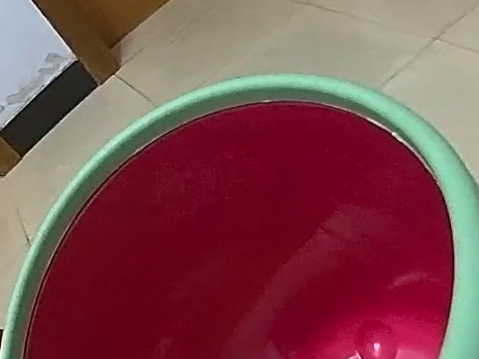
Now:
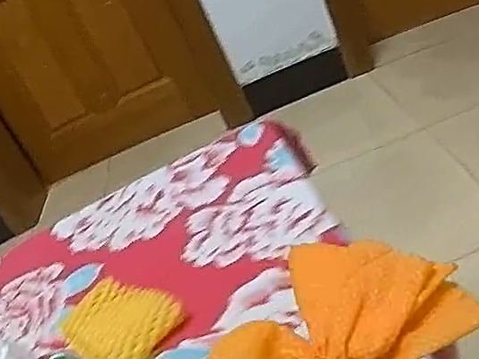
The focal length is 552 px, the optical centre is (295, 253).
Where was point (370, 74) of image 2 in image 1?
[117, 74]
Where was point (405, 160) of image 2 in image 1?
hidden
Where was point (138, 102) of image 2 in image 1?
out of view
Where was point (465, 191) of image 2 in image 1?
hidden
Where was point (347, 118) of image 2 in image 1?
[100, 128]
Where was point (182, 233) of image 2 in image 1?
out of view
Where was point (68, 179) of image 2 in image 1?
out of view
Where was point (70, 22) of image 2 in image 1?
out of view
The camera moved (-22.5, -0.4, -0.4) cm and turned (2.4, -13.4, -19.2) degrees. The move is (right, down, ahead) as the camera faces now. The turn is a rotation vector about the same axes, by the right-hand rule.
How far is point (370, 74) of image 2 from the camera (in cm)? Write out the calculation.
Same point in image 1: (117, 74)
Lens distortion: too large to triangulate
Depth by eye ≈ 179.1 cm
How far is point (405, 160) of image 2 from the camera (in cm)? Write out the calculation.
Same point in image 1: hidden, so can't triangulate
Depth by eye ≈ 136.0 cm
